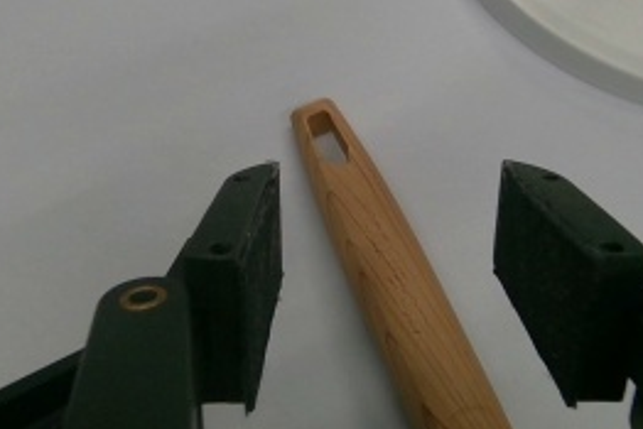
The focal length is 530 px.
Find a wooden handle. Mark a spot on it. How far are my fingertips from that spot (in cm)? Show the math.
Where the fingertips would meet: at (379, 209), depth ≈ 11.4 cm
Wooden handle: at (455, 413), depth ≈ 12.8 cm
Ahead = object depth - fingertip depth = 12.8 - 11.4 = 1.4 cm
Right of the fingertips ≈ 2.0 cm
Down from the fingertips ≈ 5.0 cm
Total distance = √(ahead² + right² + down²) = √(1.4² + 2.0² + 5.0²) = 5.6 cm
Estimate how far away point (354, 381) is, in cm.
15.1
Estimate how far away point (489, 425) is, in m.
0.127
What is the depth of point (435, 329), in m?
0.137
